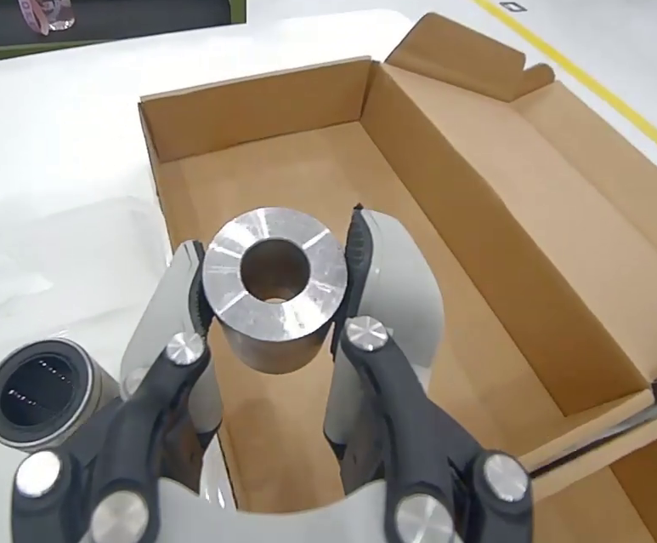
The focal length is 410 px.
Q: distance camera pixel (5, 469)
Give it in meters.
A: 0.216 meters
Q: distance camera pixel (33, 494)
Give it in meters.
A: 0.062 meters
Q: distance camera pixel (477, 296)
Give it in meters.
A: 0.307 meters
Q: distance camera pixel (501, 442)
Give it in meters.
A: 0.255 meters
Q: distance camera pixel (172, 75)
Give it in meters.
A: 0.418 meters
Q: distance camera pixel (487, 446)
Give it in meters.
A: 0.253 meters
